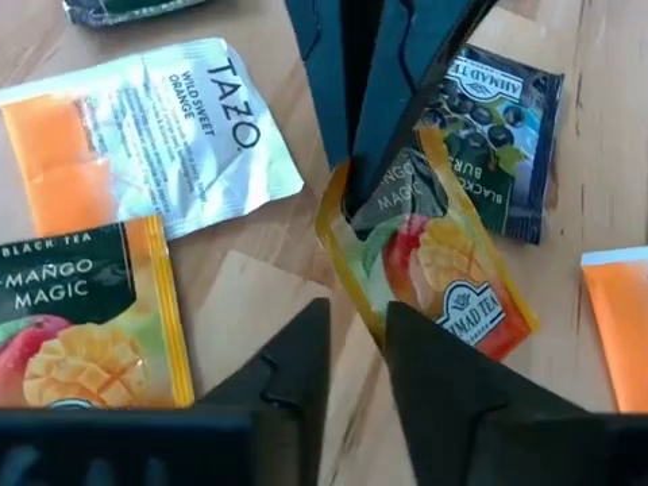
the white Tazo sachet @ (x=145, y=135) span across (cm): 8.1
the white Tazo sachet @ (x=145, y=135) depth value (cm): 14.4
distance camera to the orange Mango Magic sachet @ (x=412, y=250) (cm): 12.2
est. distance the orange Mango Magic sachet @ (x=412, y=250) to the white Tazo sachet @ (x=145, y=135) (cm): 9.4
